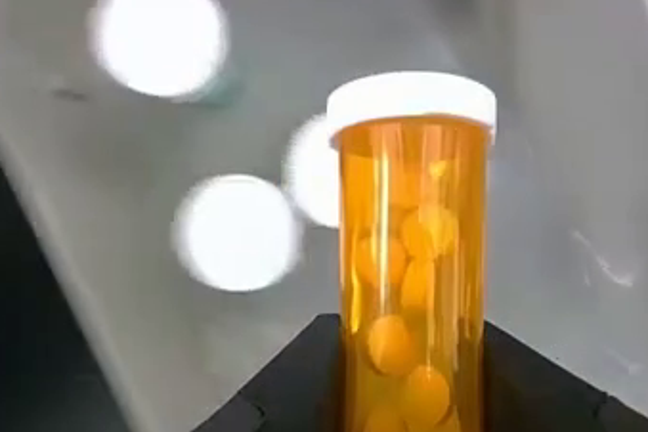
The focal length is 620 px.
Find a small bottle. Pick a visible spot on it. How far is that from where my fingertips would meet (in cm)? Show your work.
Where the fingertips would meet: at (405, 343), depth ≈ 11.0 cm
Small bottle: at (408, 117), depth ≈ 8.9 cm
Forward = object depth - fingertip depth = 8.9 - 11.0 = -2.1 cm
Right of the fingertips ≈ -0.1 cm
Down from the fingertips ≈ -3.6 cm
Total distance = √(forward² + right² + down²) = √((-2.1)² + (-0.1)² + (-3.6)²) = 4.2 cm
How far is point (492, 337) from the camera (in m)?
0.094
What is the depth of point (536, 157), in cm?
20.1
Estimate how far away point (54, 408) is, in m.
0.207
